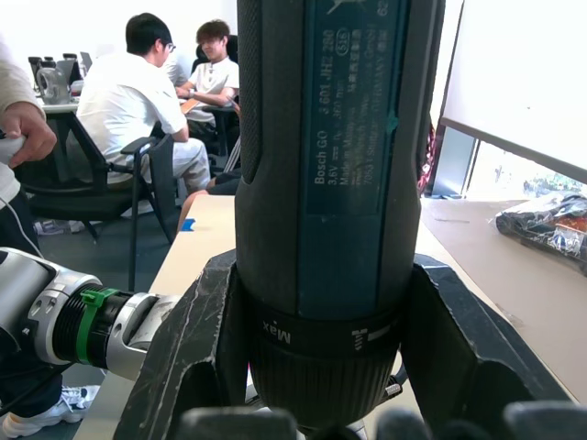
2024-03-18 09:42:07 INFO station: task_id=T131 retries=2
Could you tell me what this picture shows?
A gripper holds a dark power tool close to the camera above a table, with part of a robot arm at the left and people sitting in an office-like room behind.
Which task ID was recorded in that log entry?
T131
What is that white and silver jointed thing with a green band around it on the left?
It looks like part of a robot arm.
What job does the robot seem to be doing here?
Gripping a handheld tool
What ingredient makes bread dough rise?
Yeast
Can you measure the spot at pixel column 376, row 344 to the electric screwdriver @ column 336, row 183? Reply in plain English.
Estimated: 35 mm.
For the spot at pixel column 25, row 314 and the electric screwdriver @ column 336, row 183, which is farther from the camera? Reply in plain English.
That's the spot at pixel column 25, row 314.
